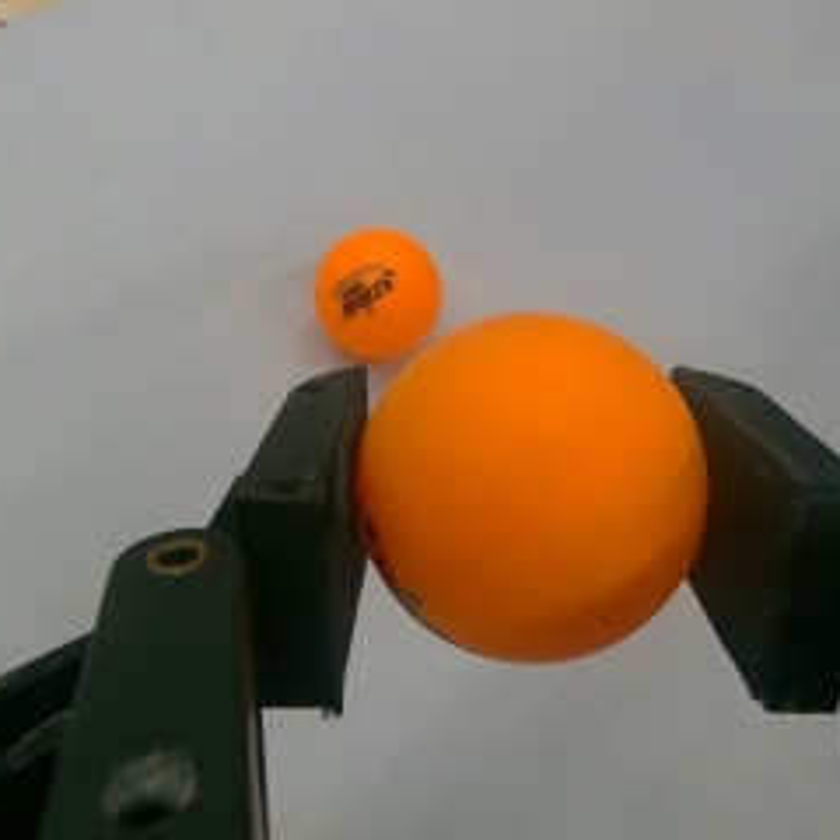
Prompt: Would you mind estimating how wide the ball at (376, 285) is?
[A] 38 millimeters [B] 20 millimeters
Response: A

Prompt: So how far away from us is the ball at (376, 285) in this picture?
[A] 395 millimeters [B] 220 millimeters
Response: B

